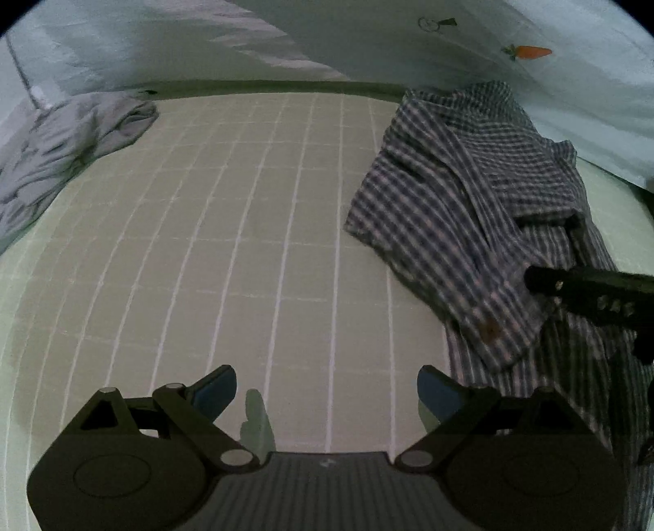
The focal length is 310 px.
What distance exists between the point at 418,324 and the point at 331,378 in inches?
2.72

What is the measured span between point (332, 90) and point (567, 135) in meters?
0.41

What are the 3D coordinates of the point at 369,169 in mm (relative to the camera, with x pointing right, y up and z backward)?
(35, 110, -256)

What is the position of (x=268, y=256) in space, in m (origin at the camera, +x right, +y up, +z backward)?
(-0.045, 0.026, -0.219)

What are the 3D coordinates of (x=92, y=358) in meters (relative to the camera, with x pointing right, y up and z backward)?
(-0.173, -0.048, -0.168)

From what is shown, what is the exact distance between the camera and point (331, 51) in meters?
0.31

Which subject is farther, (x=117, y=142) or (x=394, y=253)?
(x=117, y=142)

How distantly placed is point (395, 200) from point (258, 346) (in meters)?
0.15

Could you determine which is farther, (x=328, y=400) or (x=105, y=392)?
(x=328, y=400)

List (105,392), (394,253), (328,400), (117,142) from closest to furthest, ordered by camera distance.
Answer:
(105,392) → (328,400) → (394,253) → (117,142)

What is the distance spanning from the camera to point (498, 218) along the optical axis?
211 mm

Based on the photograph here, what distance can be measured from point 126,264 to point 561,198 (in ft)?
1.32

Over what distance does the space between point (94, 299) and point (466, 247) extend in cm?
29.4

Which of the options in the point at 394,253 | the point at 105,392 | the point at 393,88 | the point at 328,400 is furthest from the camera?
the point at 393,88

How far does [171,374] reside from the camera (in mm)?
171

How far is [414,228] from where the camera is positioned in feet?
0.72

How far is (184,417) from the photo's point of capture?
72 mm

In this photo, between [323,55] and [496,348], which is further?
[323,55]

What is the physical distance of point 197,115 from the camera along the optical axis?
322 millimetres

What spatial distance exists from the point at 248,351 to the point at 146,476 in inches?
5.48

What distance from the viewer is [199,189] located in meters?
0.25

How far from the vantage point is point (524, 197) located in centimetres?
21.6

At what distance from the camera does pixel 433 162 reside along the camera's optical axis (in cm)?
23.5
